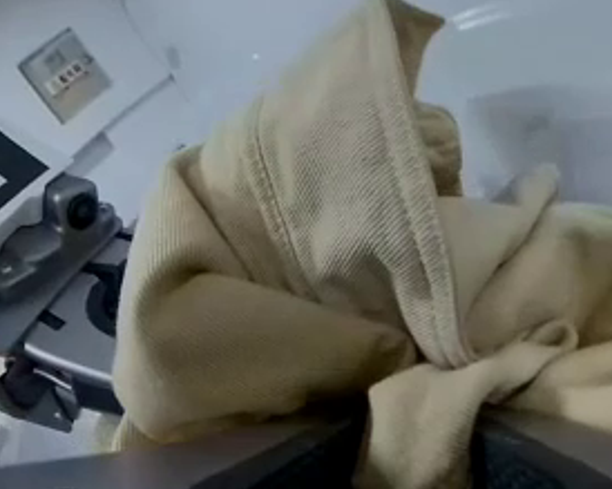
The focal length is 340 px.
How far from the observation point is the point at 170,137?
2.598 metres

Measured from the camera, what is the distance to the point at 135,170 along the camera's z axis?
2502 millimetres

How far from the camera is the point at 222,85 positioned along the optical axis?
222.0 cm

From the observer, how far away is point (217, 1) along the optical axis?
165.8cm

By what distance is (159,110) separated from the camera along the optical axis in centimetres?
252.3

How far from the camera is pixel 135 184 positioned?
251.4cm

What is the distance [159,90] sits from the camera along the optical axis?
8.185ft

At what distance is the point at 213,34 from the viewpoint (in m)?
1.892

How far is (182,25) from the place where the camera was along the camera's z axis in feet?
6.623
